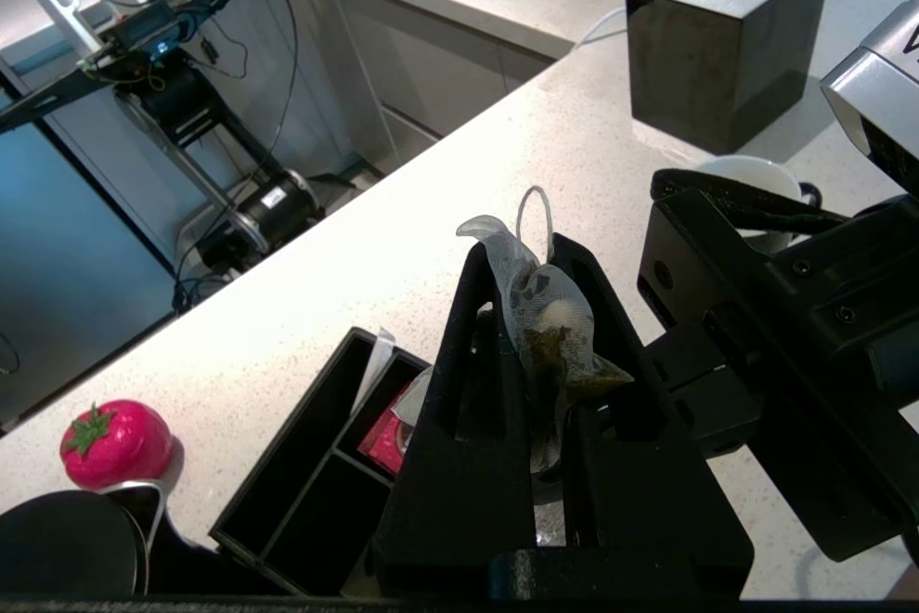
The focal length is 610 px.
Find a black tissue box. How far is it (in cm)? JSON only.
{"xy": [723, 37], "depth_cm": 51.4}
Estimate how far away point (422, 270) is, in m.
0.597
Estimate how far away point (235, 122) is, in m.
1.376
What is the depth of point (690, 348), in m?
0.174
